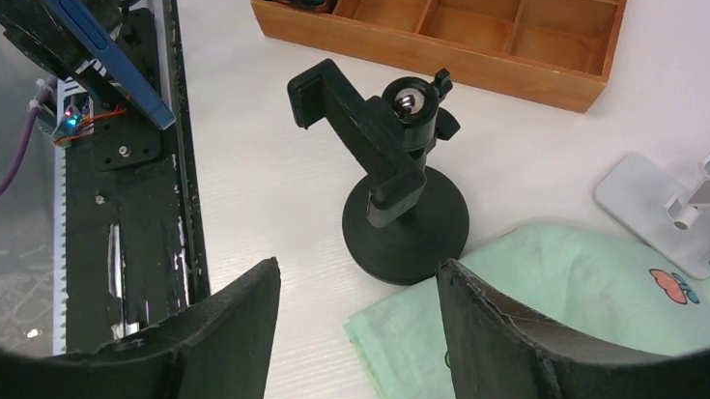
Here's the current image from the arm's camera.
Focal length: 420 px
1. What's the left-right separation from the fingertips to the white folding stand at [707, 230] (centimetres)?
right: 28.6
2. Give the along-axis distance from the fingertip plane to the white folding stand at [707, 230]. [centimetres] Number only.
12.8
